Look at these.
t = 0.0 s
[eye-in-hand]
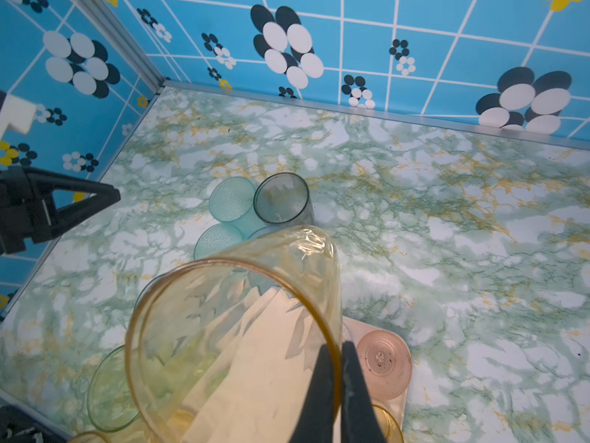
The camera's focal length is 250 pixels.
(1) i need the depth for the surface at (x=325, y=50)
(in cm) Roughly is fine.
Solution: 51
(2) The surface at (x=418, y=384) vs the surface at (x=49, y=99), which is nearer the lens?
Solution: surface at (x=418, y=384)
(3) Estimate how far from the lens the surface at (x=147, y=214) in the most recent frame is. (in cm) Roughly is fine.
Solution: 62
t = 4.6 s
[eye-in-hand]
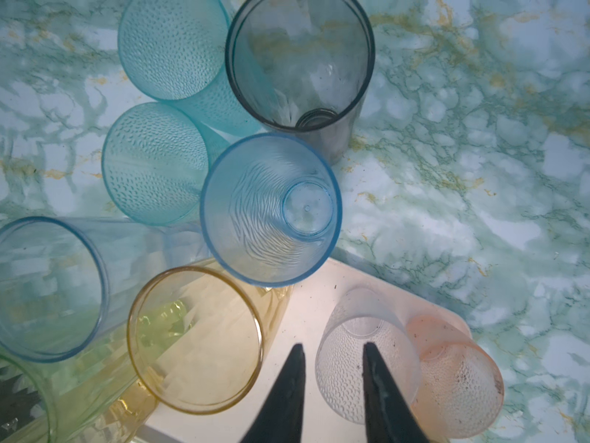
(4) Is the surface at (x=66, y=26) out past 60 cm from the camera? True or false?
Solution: False.
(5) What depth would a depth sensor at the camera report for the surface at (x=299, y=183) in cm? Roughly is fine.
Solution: 28
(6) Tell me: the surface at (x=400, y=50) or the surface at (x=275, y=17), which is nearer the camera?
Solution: surface at (x=275, y=17)
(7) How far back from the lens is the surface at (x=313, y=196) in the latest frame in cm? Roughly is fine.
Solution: 28
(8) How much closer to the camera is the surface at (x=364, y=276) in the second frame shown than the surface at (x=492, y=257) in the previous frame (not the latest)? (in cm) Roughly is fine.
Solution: 11
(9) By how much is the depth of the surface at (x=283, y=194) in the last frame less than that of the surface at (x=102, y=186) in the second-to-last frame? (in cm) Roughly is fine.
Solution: 7
